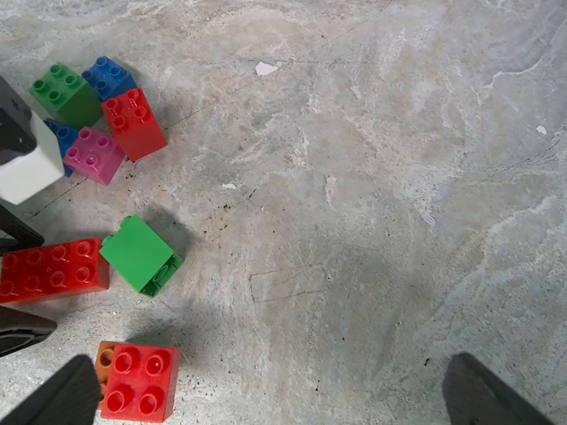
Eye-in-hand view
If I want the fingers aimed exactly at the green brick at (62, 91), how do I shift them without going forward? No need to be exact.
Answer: Left by 15 cm / up by 2 cm.
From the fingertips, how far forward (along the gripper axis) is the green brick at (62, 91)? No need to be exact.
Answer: 20 cm.
